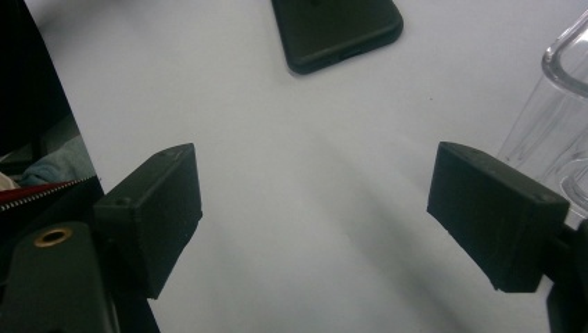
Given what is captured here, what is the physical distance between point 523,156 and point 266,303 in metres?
0.137

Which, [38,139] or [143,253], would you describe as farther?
[38,139]

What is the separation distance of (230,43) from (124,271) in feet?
0.692

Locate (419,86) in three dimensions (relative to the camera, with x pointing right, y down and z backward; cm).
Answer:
(7.1, -4.5, -17.0)

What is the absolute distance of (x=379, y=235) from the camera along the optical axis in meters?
0.141

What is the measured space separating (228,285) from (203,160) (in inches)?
3.20

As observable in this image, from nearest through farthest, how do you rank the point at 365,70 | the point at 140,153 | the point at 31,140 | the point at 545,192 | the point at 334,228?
1. the point at 545,192
2. the point at 334,228
3. the point at 365,70
4. the point at 140,153
5. the point at 31,140

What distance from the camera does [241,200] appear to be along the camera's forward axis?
0.173 m

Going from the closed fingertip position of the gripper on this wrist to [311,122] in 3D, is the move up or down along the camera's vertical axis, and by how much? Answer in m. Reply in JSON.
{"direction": "up", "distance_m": 0.033}

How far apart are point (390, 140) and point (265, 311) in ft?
0.350

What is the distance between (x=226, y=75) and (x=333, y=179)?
0.397ft

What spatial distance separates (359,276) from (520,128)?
4.11 inches

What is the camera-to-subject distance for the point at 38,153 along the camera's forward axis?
1.196 meters

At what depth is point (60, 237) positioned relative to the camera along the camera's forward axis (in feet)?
0.217

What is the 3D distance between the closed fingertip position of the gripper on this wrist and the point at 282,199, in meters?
0.056

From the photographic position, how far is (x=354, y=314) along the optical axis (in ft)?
0.427

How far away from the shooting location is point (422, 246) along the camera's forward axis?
0.438ft

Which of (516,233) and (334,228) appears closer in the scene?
(516,233)

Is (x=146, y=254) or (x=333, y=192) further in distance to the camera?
(x=333, y=192)

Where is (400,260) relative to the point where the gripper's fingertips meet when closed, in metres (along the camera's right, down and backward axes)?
(0.039, 0.035, -0.022)

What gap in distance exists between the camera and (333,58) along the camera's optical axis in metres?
0.194

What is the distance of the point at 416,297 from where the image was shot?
12.6 centimetres

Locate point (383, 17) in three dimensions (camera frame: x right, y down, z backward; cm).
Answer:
(5.7, -9.4, -18.9)

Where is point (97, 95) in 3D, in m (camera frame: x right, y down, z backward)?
(-0.174, -0.063, -0.267)

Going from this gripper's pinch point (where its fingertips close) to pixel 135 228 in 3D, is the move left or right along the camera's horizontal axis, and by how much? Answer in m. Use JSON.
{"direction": "left", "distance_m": 0.043}

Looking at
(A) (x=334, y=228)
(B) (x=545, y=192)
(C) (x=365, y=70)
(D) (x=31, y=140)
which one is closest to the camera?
(B) (x=545, y=192)

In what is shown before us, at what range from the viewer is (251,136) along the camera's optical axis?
0.191 m
